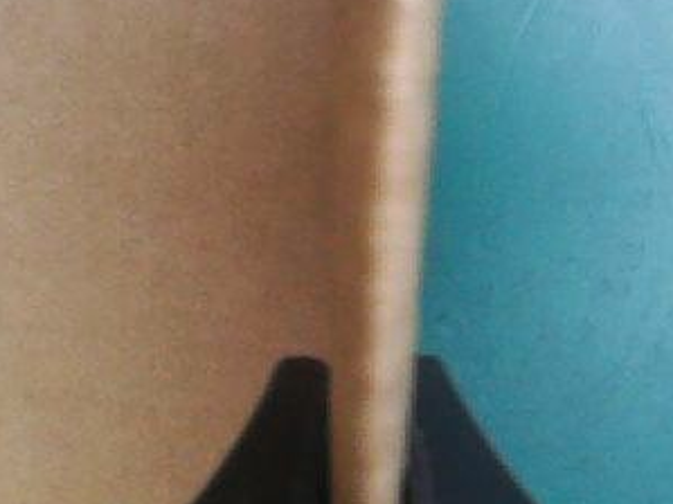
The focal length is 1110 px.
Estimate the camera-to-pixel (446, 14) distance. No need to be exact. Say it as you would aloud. seventeen centimetres
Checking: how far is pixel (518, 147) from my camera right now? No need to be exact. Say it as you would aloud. eighteen centimetres
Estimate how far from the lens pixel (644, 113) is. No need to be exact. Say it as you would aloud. eighteen centimetres
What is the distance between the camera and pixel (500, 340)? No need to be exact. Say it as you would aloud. nineteen centimetres
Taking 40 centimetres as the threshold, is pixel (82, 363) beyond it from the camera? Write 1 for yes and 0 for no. 0
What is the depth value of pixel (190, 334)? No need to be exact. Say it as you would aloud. nineteen centimetres
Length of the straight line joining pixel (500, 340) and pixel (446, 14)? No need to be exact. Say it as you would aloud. six centimetres
